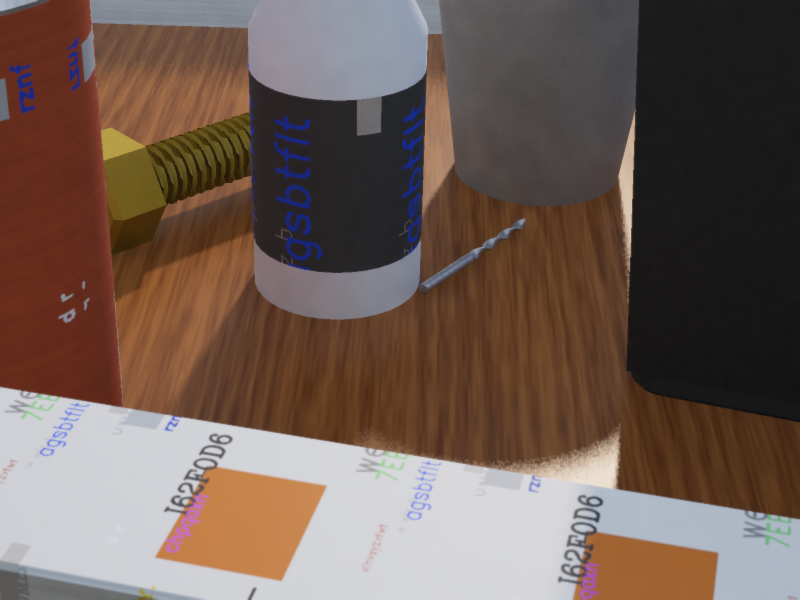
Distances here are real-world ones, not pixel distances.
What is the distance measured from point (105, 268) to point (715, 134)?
0.461 feet

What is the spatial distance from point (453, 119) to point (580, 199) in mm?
48

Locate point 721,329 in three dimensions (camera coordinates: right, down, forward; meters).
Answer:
(0.078, 0.007, 0.376)

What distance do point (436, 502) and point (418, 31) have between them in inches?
8.34

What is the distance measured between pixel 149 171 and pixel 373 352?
0.091 metres

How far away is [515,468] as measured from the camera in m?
0.376

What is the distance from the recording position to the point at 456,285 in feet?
1.482

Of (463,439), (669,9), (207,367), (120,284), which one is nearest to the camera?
(669,9)

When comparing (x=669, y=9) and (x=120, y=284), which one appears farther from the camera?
(x=120, y=284)

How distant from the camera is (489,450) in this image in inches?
15.04

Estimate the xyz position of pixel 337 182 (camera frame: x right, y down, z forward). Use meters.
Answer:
(-0.017, -0.031, 0.412)

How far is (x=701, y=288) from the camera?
36.7 centimetres

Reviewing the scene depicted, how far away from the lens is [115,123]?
1.787 feet

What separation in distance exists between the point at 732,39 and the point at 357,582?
0.497 ft

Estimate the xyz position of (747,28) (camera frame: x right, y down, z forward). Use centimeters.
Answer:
(6.8, -5.3, 30.2)

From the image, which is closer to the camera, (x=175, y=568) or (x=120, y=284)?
(x=175, y=568)

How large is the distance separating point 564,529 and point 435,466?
2.3cm

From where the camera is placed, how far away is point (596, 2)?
454 millimetres

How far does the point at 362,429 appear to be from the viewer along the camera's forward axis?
388mm

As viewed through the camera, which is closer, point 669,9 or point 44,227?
point 669,9

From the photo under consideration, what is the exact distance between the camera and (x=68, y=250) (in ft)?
1.113

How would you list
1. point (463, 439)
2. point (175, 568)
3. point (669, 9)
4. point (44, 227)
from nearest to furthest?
1. point (175, 568)
2. point (669, 9)
3. point (44, 227)
4. point (463, 439)

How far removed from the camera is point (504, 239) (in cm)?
47.3
